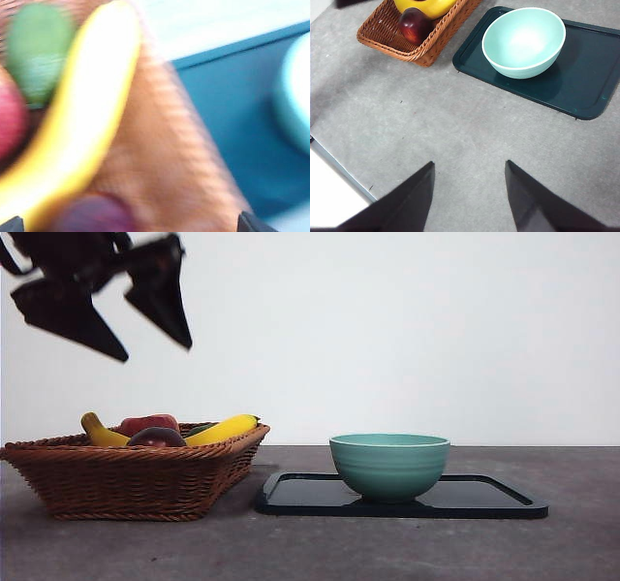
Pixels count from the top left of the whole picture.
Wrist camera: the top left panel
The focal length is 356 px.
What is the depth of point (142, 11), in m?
0.35
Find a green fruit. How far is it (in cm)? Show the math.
Position in the image: (38, 51)
Edge pixels: (20, 89), (51, 4)
Size in pixels = √((51 - 20)² + (89 - 4)²) = 90 px
Physical size ≈ 6.8 cm
Distance = focal length × physical size / size in pixels = 356 × 6.8 / 90 = 26.9 cm
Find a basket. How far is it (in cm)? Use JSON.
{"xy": [189, 209], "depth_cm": 23.4}
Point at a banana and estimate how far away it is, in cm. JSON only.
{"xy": [64, 139], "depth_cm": 23.0}
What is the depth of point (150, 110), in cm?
25.4
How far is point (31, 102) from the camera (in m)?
0.25
